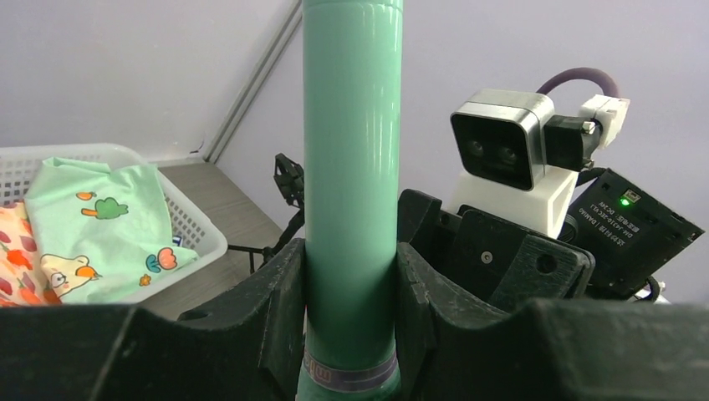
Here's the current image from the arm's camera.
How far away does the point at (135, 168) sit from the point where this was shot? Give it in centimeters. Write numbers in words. fifty-eight centimetres
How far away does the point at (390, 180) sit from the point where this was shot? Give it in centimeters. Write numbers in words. twelve centimetres
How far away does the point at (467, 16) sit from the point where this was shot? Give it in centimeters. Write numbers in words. seventy centimetres
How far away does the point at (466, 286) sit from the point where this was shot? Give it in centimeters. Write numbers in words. seventeen centimetres
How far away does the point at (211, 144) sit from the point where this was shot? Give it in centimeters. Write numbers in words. ninety-four centimetres
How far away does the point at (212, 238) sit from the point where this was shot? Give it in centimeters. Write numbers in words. fifty-seven centimetres
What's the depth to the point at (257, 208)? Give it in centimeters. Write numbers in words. ninety centimetres
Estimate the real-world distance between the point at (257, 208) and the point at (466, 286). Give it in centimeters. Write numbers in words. seventy-eight centimetres
